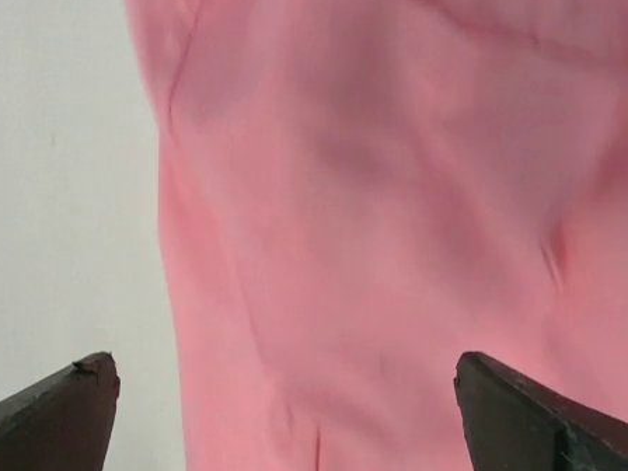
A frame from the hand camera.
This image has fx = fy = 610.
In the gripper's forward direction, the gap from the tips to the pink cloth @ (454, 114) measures 109 mm.
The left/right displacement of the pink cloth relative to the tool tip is 61 mm right.
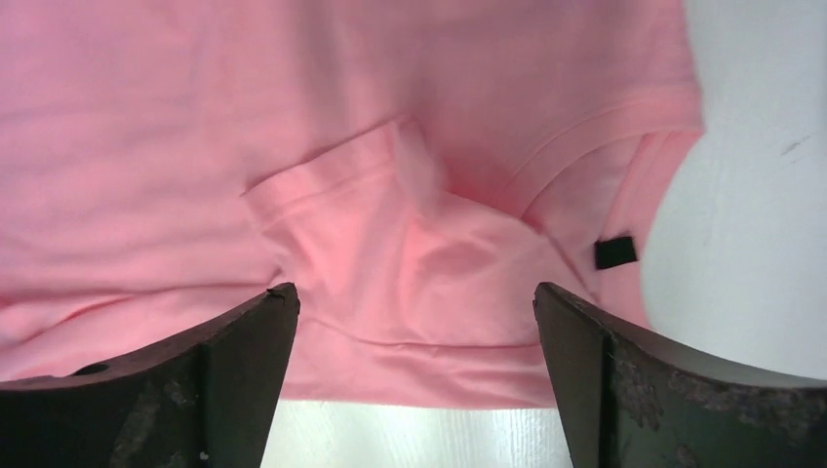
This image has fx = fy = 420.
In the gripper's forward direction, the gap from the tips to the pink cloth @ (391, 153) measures 96 mm.
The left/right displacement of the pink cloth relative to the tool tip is 13 mm left.
